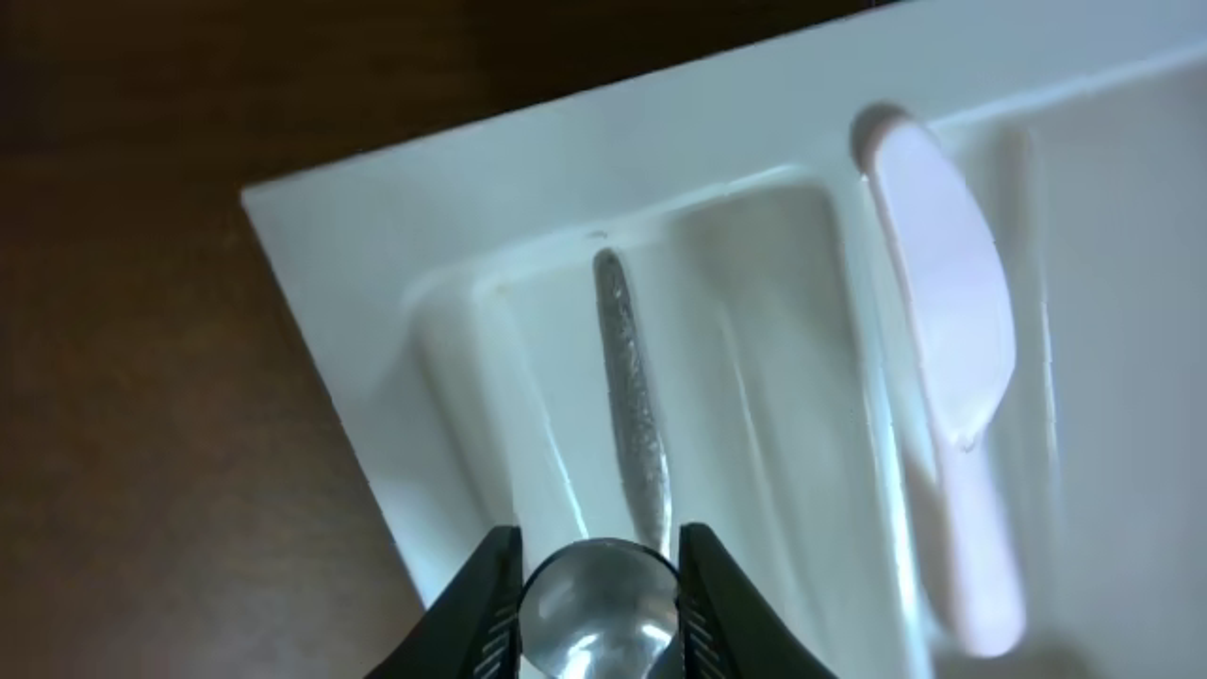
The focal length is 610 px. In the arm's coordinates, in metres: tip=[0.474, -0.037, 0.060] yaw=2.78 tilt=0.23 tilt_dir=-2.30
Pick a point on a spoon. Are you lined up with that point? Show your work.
Spoon: at (632, 434)
Where the gripper would land: (600, 557)
Offset right in the picture ≈ 0.014 m
Offset up in the picture ≈ -0.008 m (measured in the arm's xy plane; from this camera angle, the point appears above the landing spot)
Picture right, in the arm's axes = (cos(yaw), sin(yaw)) = (cos(2.78), sin(2.78)) = (-0.935, 0.354)
Picture up, in the arm's axes = (-sin(yaw), cos(yaw)) = (-0.354, -0.935)
Move = offset right × picture right + offset up × picture up = 0.014 × (-0.935, 0.354) + (-0.008) × (-0.354, -0.935) = (-0.010, 0.012) m
New position = tip + move = (0.474, -0.037) + (-0.010, 0.012) = (0.464, -0.025) m
Length of the move = √((-0.010)² + 0.012²) = 0.016 m
Lined up (within 0.02 m)? 0.016 < 0.02, so yes
